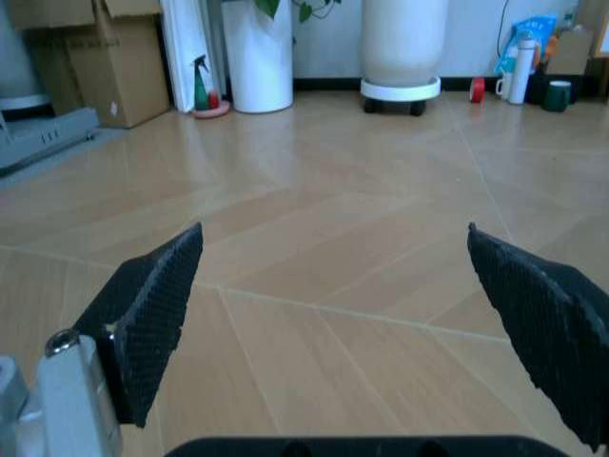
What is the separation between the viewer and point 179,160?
1.221 meters

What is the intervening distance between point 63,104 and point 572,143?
2385mm

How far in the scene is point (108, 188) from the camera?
1065 millimetres

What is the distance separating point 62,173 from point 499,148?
1673mm

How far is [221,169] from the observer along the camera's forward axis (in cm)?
112.8

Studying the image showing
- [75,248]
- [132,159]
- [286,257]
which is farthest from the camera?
[132,159]

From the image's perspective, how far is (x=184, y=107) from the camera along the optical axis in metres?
1.776

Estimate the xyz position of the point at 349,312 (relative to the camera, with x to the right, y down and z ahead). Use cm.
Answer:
(9.0, 11.4, 57.4)

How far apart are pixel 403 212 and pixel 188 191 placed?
2.189 feet

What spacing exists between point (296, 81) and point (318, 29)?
0.283 metres

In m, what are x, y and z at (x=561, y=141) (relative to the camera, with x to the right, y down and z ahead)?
(0.985, -0.253, 1.149)

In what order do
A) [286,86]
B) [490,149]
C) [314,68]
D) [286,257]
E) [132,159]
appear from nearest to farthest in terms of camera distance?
1. [286,257]
2. [490,149]
3. [132,159]
4. [286,86]
5. [314,68]

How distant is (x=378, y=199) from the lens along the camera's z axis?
0.894 m

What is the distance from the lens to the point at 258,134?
1426 mm

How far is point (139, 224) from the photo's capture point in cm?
86.1

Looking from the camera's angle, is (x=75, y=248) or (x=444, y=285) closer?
(x=444, y=285)

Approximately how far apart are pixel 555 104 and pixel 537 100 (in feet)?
0.435

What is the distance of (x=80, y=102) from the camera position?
162.4 cm

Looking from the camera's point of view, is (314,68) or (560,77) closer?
(560,77)

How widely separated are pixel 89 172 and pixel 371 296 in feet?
3.757

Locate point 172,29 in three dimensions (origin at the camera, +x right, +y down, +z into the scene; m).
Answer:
(-0.698, -0.822, 1.662)

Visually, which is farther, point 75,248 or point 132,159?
point 132,159

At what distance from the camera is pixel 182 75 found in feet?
5.668
